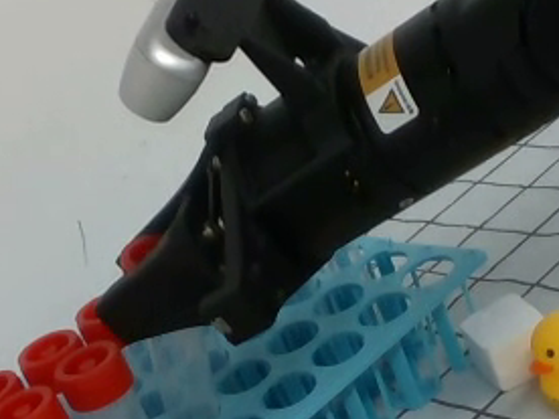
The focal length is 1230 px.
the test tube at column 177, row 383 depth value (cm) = 52.7
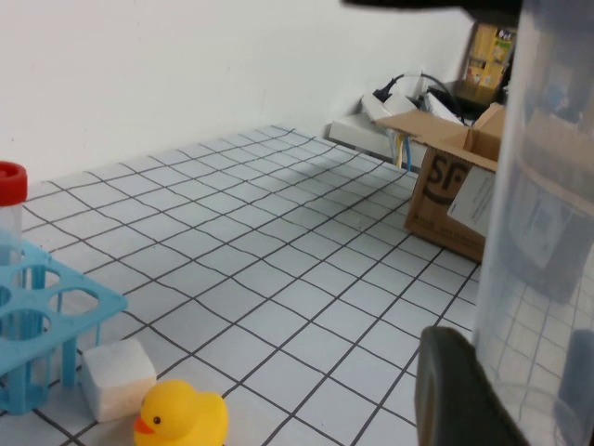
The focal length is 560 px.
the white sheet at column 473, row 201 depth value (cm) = 58.4
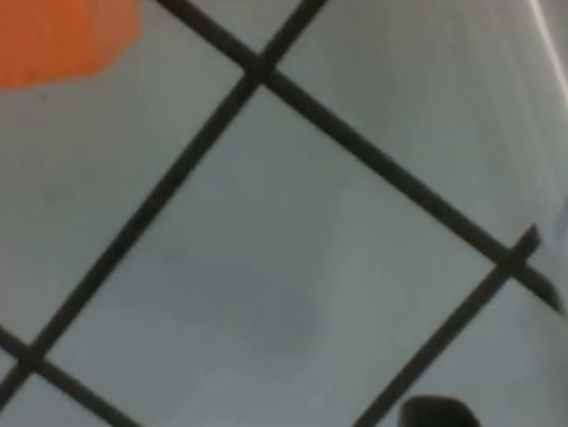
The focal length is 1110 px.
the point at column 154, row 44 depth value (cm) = 13.6
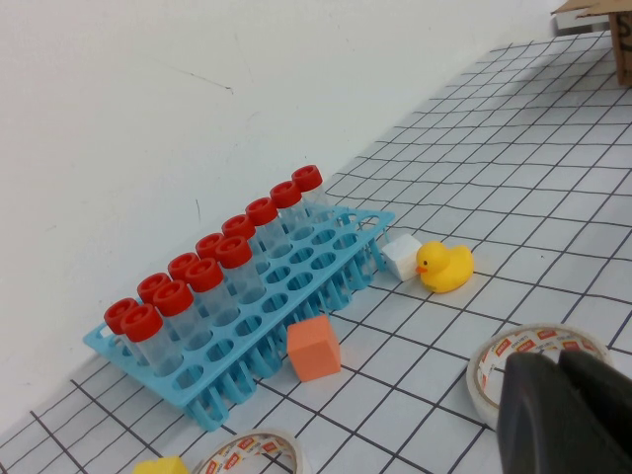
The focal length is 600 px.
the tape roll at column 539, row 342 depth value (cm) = 42.0
